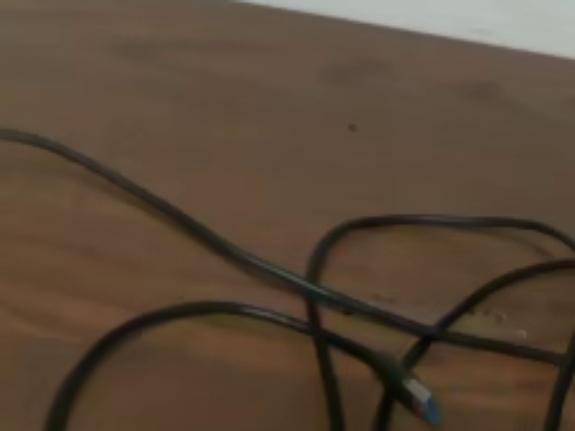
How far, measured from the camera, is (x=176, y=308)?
34.5 centimetres

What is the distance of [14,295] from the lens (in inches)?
13.43

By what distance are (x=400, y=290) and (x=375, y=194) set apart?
71 millimetres

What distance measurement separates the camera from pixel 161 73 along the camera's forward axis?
0.50m

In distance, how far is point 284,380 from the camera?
12.73 inches

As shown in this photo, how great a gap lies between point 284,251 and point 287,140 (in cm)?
9.4

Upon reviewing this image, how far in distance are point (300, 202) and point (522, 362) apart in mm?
131

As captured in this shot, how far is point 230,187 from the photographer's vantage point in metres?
0.42

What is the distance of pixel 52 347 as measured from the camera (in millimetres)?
323

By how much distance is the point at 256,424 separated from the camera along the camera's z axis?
1.002ft

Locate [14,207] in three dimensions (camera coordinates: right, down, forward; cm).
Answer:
(-12.1, -0.4, 38.3)

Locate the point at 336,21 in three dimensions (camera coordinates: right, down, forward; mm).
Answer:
(36, -139, 592)

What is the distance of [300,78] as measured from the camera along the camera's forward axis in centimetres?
51.5

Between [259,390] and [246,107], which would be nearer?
[259,390]

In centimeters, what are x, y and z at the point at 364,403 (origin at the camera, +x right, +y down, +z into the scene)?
(3.0, 7.0, 31.8)

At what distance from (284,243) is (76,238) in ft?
0.30

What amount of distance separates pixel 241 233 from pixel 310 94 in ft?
0.47

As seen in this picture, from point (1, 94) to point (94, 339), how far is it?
190mm

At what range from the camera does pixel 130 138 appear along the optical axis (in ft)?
1.45
